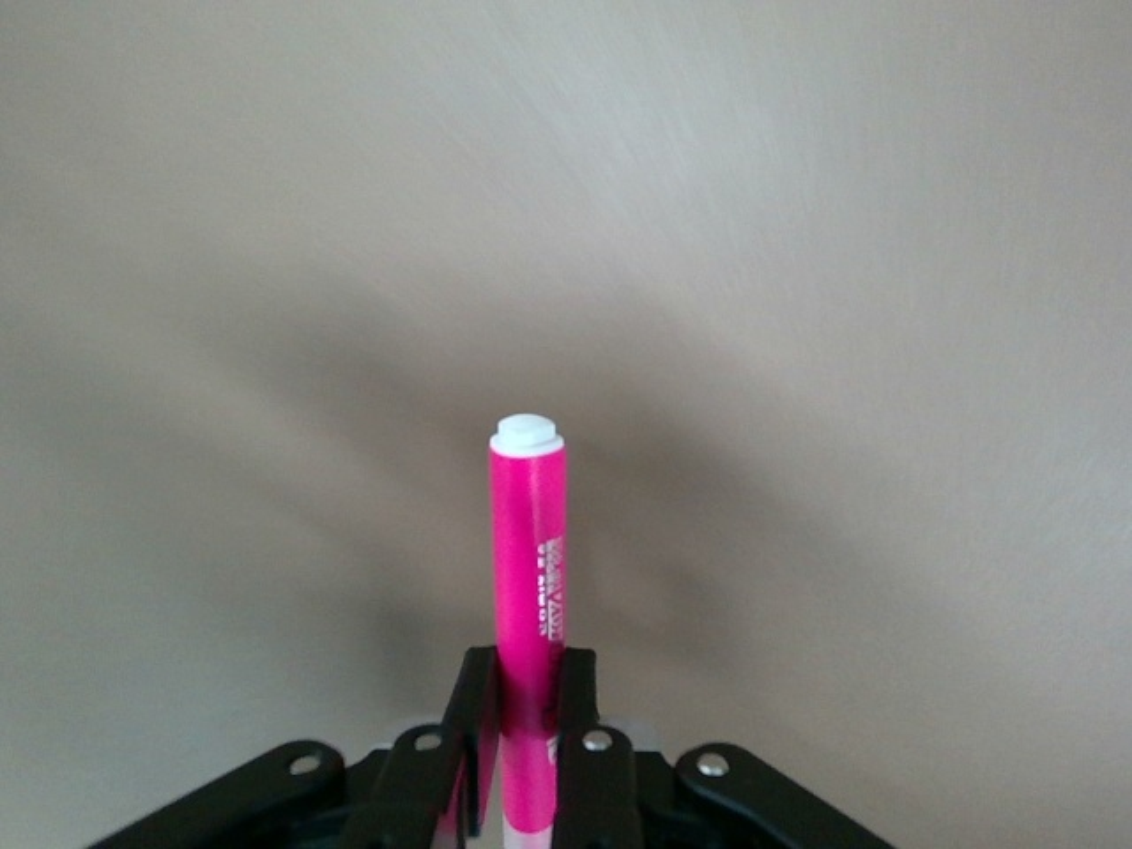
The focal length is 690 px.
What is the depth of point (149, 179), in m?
0.184
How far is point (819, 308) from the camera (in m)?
0.183
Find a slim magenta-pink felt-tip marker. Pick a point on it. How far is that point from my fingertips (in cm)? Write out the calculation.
Where the fingertips would meet: at (528, 691), depth ≈ 16.4 cm
Slim magenta-pink felt-tip marker: at (527, 566), depth ≈ 14.5 cm
Ahead = object depth - fingertip depth = 14.5 - 16.4 = -1.9 cm
Right of the fingertips ≈ 0.1 cm
Down from the fingertips ≈ -3.4 cm
Total distance = √(ahead² + right² + down²) = √((-1.9)² + 0.1² + (-3.4)²) = 3.9 cm
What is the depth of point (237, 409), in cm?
20.0
